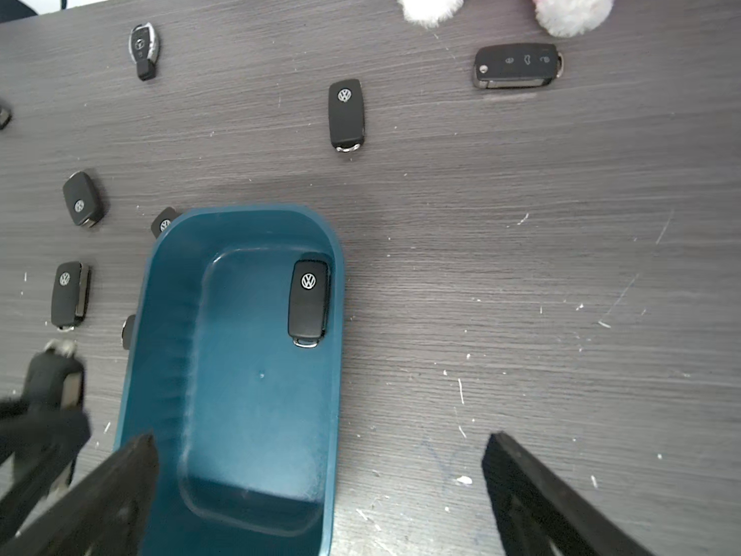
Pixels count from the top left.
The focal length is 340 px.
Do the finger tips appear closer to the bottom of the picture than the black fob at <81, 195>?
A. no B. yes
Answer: B. yes
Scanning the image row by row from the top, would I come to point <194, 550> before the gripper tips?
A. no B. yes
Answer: A. no
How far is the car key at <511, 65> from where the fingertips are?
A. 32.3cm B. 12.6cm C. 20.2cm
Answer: A. 32.3cm
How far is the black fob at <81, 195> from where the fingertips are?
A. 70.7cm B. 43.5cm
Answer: B. 43.5cm
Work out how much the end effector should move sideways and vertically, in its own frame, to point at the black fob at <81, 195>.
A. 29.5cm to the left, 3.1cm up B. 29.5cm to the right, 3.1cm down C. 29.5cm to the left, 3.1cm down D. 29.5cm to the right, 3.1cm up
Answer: C. 29.5cm to the left, 3.1cm down
